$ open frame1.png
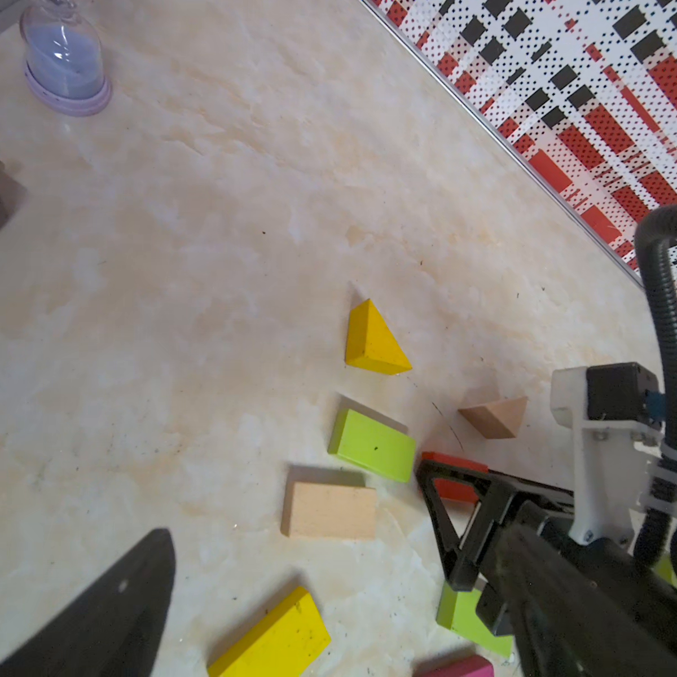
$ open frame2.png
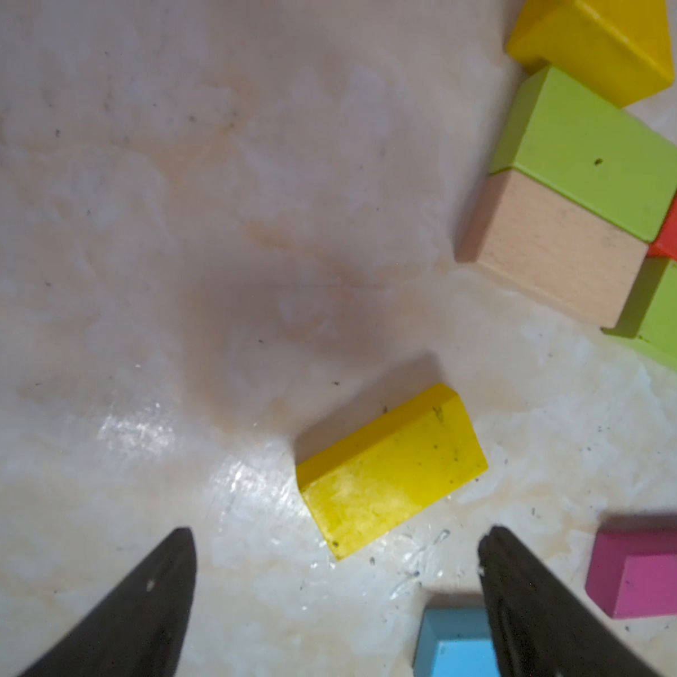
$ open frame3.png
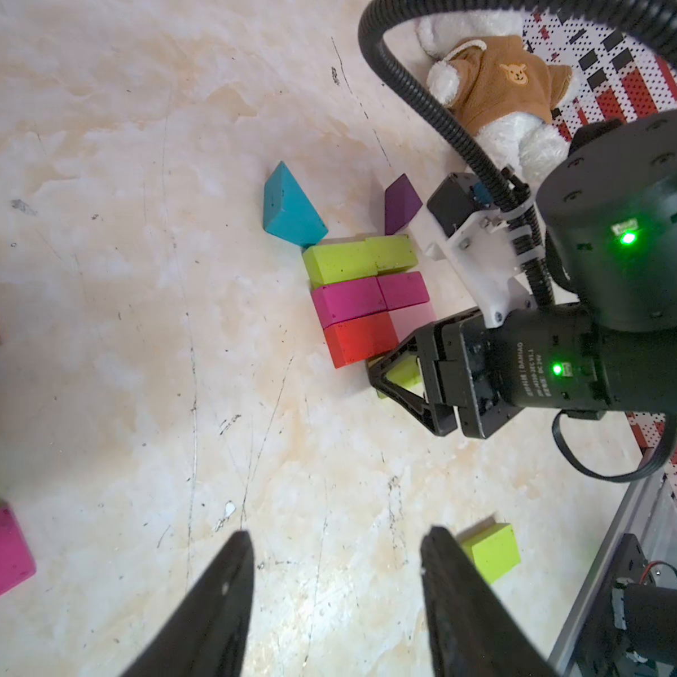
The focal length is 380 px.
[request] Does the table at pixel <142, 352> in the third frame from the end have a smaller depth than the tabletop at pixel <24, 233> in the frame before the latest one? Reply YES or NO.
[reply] NO
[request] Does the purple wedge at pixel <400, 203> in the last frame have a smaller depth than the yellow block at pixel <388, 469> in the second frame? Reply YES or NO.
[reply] NO
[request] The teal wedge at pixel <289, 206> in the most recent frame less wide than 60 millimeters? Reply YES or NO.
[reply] YES
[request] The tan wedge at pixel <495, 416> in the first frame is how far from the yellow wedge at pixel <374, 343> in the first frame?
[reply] about 120 millimeters
